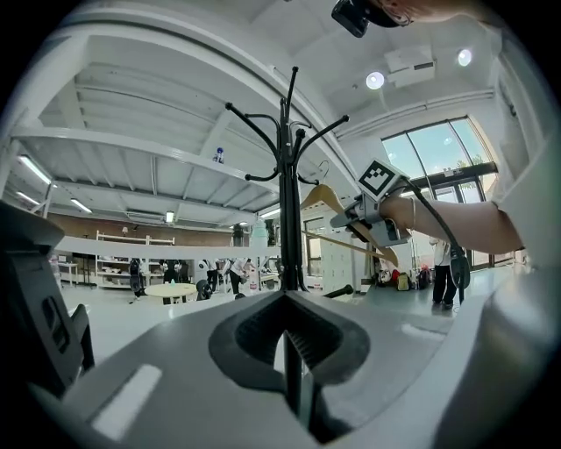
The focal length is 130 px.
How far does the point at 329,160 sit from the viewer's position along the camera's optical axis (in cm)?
166.8

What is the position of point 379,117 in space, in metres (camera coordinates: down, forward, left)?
(-3.034, 2.596, -2.763)

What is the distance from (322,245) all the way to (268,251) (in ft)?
10.970

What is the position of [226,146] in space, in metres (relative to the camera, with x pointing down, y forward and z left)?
(-1.092, 1.606, 0.773)

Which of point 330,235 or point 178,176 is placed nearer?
point 178,176

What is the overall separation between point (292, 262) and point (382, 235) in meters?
0.198

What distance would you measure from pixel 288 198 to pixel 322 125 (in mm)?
1683

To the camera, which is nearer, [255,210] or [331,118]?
[255,210]

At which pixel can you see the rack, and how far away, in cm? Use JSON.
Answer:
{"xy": [285, 193], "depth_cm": 32.5}

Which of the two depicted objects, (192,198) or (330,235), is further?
(330,235)

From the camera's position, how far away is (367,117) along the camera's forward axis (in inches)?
118.03

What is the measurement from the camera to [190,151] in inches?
61.54

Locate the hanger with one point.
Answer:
[322, 197]

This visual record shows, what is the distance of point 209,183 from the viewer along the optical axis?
2.434 ft

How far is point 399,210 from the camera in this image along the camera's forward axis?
19.5cm

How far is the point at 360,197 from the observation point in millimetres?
241

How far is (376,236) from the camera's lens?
0.753 feet

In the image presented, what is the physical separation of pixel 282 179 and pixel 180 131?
184.7 centimetres

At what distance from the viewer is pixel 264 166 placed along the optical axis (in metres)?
2.170
